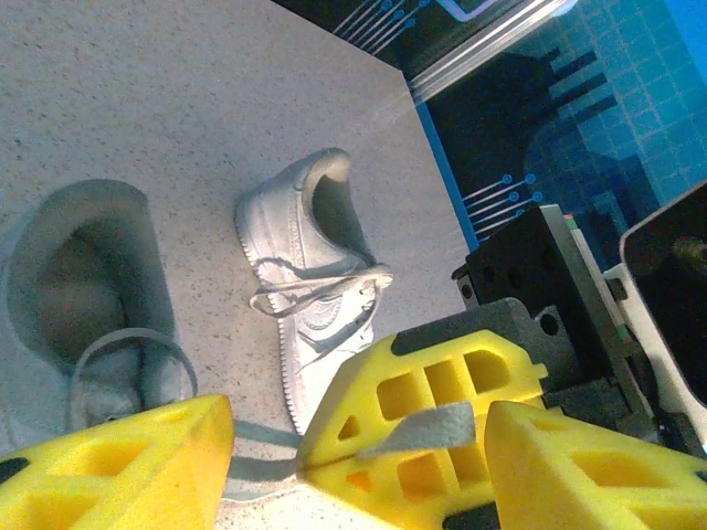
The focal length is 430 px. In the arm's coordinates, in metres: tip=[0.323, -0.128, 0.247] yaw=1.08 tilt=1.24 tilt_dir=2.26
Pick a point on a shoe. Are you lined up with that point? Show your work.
Shoe: at (323, 281)
Where the gripper would land if it went straight down: (31, 491)
Offset right in the picture ≈ 0.124 m
Offset up in the picture ≈ 0.155 m
Picture right, in the arm's axes = (cos(yaw), sin(yaw)) = (cos(1.08), sin(1.08)) = (0.471, 0.882)
Picture up, in the arm's axes = (-sin(yaw), cos(yaw)) = (-0.882, 0.471)
Move = offset right · picture right + offset up · picture up = 0.124 · (0.471, 0.882) + 0.155 · (-0.882, 0.471) = (-0.078, 0.182) m
Goal = tip + move = (0.323, -0.128) + (-0.078, 0.182) = (0.245, 0.054) m
Length of the move = √((-0.078)² + 0.182²) = 0.198 m
Lined up (within 0.02 m)? 0.198 ≥ 0.02, so no
